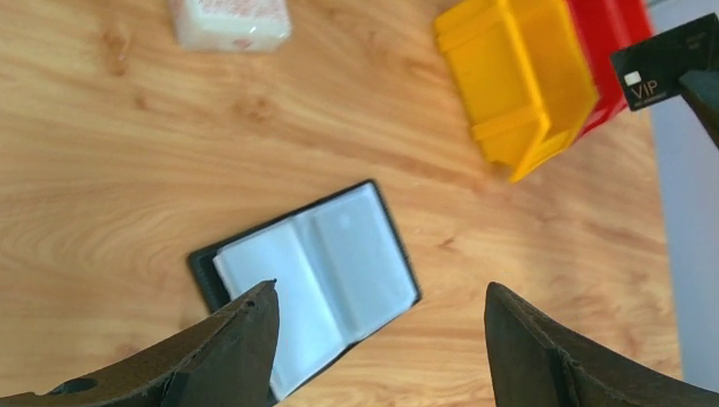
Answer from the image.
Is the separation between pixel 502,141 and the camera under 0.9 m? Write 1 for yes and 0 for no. 1
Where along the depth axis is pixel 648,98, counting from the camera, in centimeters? 39.1 cm or so.
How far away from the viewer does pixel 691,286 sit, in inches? It's roughly 28.8 in from the lens.
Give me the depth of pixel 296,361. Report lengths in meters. I'd say 0.300 m.
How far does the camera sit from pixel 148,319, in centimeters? 26.8 cm or so.
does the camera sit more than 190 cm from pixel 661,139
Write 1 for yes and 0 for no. 0
